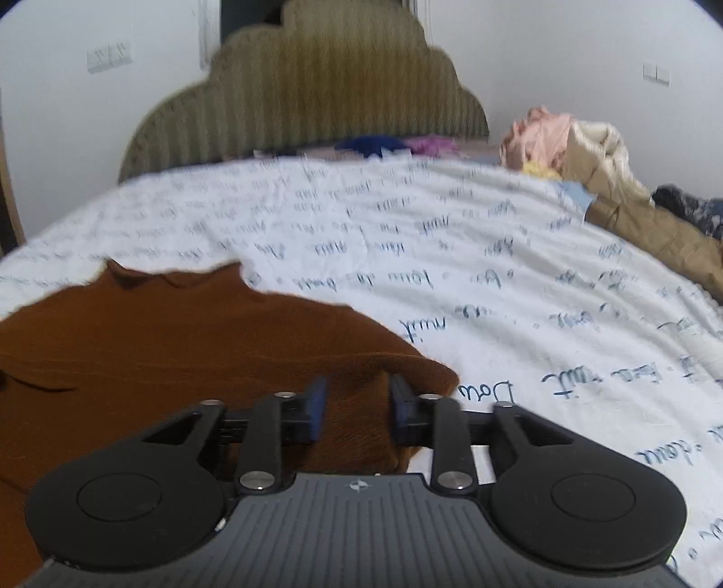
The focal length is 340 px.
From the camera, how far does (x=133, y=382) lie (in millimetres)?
169

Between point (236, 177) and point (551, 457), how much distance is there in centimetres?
62.9

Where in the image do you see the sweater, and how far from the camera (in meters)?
(157,343), 0.204 meters

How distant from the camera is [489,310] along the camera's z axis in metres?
0.229

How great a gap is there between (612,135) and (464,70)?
4.730 feet

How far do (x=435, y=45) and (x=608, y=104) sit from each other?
1.066 m

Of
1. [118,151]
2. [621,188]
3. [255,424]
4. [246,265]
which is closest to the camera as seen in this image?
[255,424]

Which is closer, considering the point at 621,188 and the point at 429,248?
the point at 429,248

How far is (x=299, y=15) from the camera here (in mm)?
987

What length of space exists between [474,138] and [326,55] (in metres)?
1.178

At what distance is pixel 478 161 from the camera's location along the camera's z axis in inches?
42.48

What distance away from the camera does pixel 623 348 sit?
0.609 feet

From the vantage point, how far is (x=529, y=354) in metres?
0.195

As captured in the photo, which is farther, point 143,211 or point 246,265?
point 143,211

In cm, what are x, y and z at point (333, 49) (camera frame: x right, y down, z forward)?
(-10.3, -108.5, 114.8)

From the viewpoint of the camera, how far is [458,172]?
560 mm

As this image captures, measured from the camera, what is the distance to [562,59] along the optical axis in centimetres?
134.8

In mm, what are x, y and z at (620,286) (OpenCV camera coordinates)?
(237, -14, 235)
